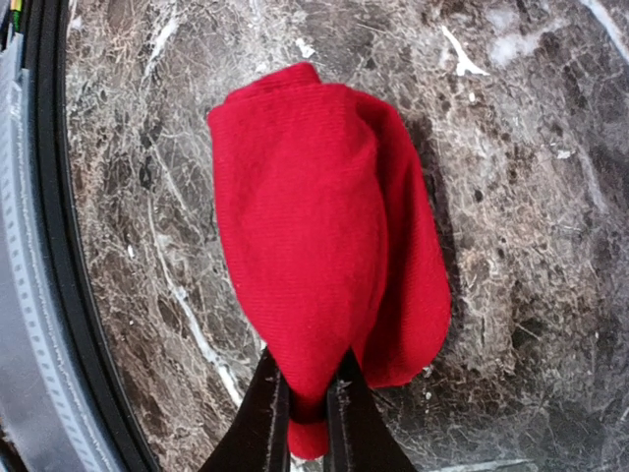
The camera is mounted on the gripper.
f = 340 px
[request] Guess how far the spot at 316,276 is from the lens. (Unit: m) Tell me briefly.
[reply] From the lens, the spot at 316,276 is about 0.06 meters away.
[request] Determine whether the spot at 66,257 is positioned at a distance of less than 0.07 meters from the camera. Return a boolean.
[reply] false
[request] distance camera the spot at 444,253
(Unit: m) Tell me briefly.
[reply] From the lens, the spot at 444,253 is about 0.08 meters away.
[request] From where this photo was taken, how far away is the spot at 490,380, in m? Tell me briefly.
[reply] The spot at 490,380 has a depth from the camera of 0.08 meters.
